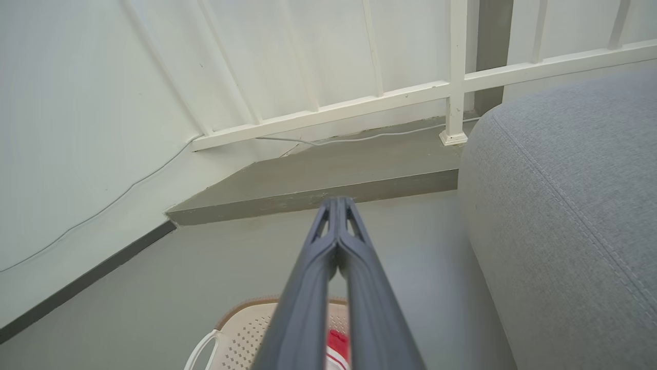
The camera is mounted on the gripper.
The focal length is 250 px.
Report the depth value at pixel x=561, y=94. roughly 32.4 cm
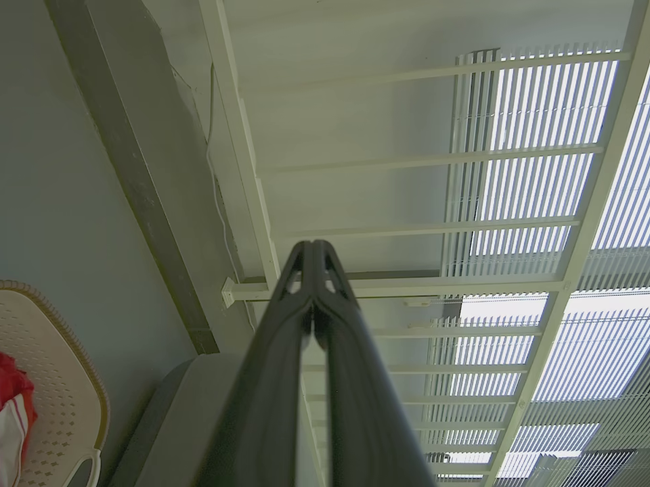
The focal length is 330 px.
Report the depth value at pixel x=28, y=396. roughly 39.5 cm
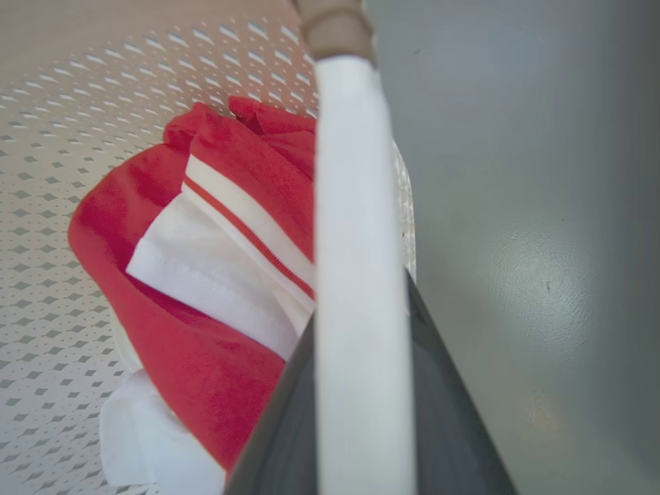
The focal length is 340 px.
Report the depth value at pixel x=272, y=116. roughly 18.7 cm
